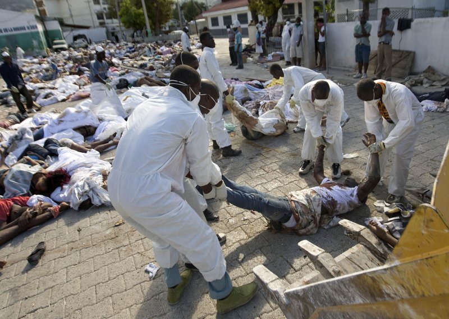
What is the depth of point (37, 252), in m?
3.338
